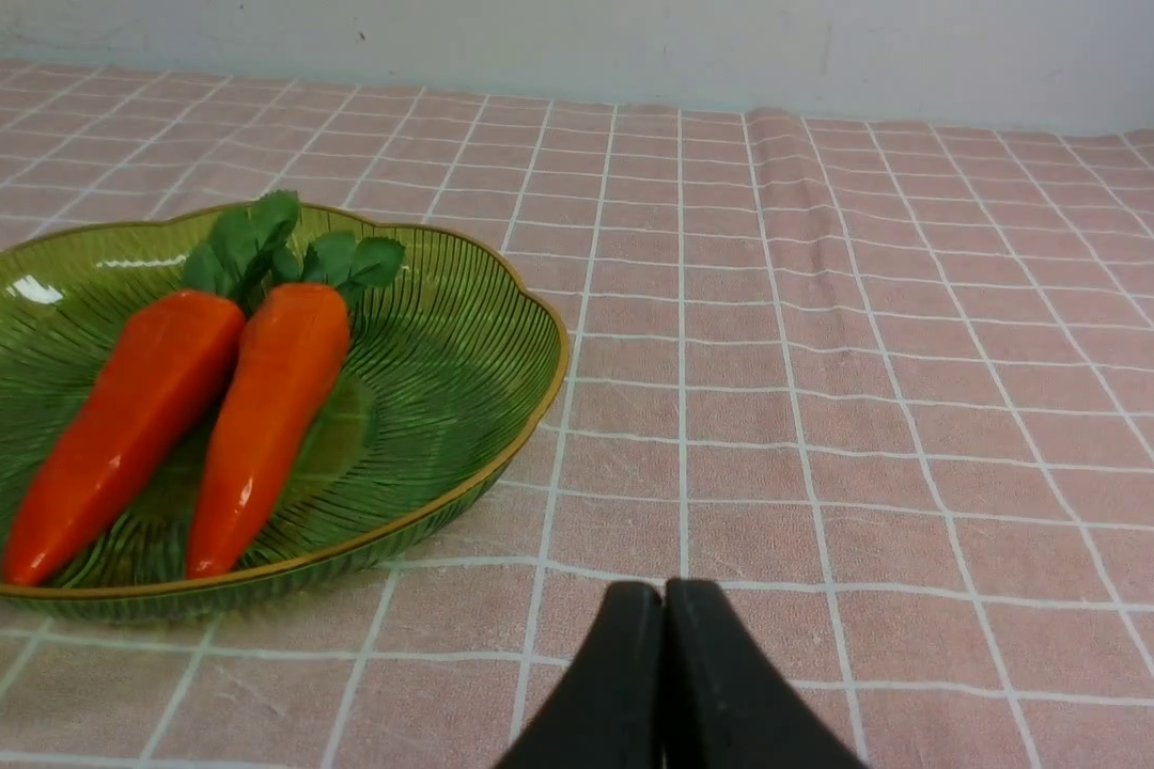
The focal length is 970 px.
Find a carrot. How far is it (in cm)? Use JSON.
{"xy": [171, 359], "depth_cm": 35.0}
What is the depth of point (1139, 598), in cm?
33.1
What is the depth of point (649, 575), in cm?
32.4
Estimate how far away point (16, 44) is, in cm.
70.5
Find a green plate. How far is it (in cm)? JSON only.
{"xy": [456, 364], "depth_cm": 41.1}
